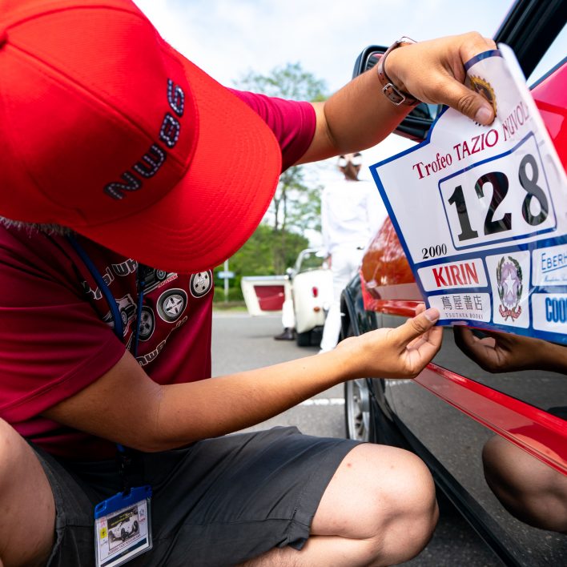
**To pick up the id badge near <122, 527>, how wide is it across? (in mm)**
My estimate is 73mm.

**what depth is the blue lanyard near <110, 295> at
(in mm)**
Somewhere near 963mm.

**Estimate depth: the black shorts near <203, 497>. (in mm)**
Depth: 1070mm.

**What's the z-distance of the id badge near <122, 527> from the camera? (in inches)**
Close to 39.3in.

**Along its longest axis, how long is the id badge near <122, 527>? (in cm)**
About 10.4cm.

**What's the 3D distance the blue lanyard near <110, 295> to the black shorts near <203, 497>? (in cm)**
29.9cm or so.

